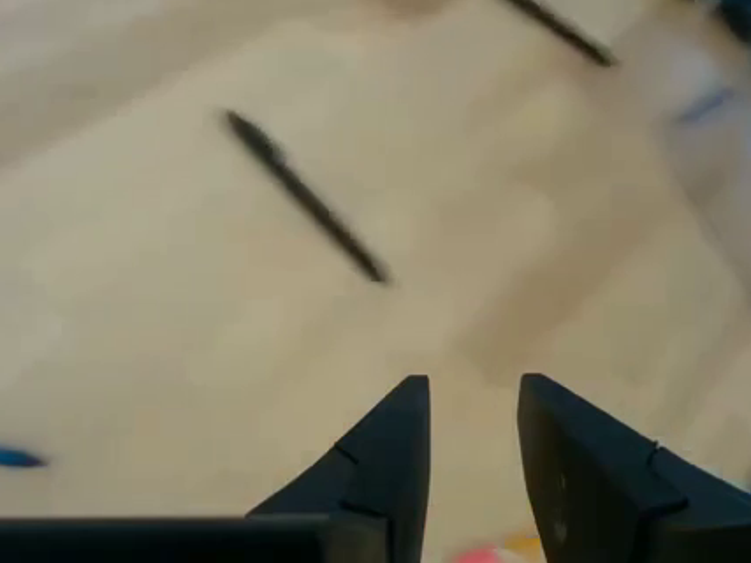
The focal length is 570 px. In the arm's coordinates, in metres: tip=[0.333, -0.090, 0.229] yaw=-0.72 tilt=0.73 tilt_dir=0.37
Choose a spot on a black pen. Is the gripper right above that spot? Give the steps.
Black pen: pixel (255, 138)
Spot straight below the gripper: (279, 451)
Offset right in the image ≈ -0.028 m
Offset up in the image ≈ 0.192 m
Image right, in the arm's axes = (cos(yaw), sin(yaw)) = (cos(-0.72), sin(-0.72)) = (0.752, -0.659)
Image up, in the arm's axes = (-sin(yaw), cos(yaw)) = (0.659, 0.752)
Move = offset right × image right + offset up × image up = -0.028 × (0.752, -0.659) + 0.192 × (0.659, 0.752) = (0.105, 0.163) m
Target = tip + move = (0.333, -0.090) + (0.105, 0.163) = (0.438, 0.073) m
Length of the move = √(0.105² + 0.163²) = 0.194 m
Lined up (within 0.02 m)? 0.194 ≥ 0.02, so no
